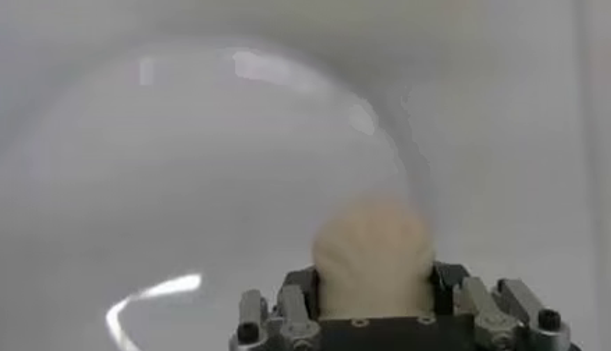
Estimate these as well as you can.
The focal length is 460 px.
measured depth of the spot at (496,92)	40.7 cm
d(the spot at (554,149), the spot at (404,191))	16.5 cm
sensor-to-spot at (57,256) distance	33.5 cm
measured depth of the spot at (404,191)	37.3 cm
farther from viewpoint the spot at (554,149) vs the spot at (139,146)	The spot at (554,149)
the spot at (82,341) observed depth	33.7 cm
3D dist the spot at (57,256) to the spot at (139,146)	9.3 cm
